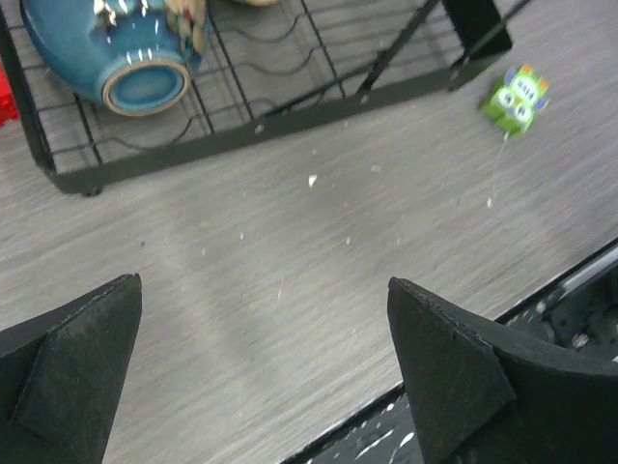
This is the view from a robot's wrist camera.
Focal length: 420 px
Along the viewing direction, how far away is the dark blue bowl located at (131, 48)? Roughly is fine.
I'd say 9 inches.
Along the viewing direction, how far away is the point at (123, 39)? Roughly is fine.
I'd say 9 inches.
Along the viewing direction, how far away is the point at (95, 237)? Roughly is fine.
I'd say 12 inches.
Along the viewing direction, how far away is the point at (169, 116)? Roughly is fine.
I'd say 14 inches.
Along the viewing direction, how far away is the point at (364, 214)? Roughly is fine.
I'd say 15 inches.
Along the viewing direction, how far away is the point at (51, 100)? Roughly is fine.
I'd say 13 inches.
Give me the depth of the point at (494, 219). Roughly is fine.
Looks like 17 inches.
